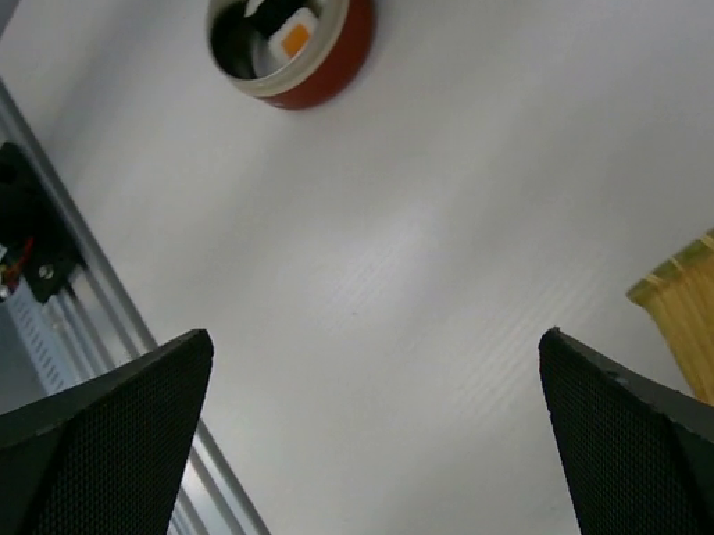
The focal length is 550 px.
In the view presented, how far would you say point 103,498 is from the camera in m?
0.10

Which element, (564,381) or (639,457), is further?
(564,381)

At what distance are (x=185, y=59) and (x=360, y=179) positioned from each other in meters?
0.23

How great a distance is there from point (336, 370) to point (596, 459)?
26.7 cm

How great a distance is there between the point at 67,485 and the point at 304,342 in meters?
0.30

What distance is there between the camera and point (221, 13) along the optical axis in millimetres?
402

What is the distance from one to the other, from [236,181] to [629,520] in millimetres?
388

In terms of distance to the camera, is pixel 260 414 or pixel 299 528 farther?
pixel 260 414

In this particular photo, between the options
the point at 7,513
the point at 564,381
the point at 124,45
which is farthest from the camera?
the point at 124,45

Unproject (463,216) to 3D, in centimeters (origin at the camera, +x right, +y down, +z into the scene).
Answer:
(6.5, -3.2, 33.1)

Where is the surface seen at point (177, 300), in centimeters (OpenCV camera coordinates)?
(-14.9, 2.8, 45.9)

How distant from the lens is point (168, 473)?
0.404 ft

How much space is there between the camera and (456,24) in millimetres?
349

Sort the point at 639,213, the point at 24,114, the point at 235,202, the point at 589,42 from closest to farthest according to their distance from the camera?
the point at 639,213 < the point at 589,42 < the point at 235,202 < the point at 24,114

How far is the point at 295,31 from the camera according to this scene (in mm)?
382

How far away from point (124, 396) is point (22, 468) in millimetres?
28

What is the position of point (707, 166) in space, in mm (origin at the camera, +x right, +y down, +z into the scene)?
(177, -51, 264)

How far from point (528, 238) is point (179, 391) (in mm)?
232

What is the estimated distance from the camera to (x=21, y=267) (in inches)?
22.38

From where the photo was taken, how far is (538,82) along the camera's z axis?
1.036 feet

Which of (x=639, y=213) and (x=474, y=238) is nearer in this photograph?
(x=639, y=213)

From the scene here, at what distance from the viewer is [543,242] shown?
30.4 centimetres

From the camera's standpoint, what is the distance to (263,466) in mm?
392
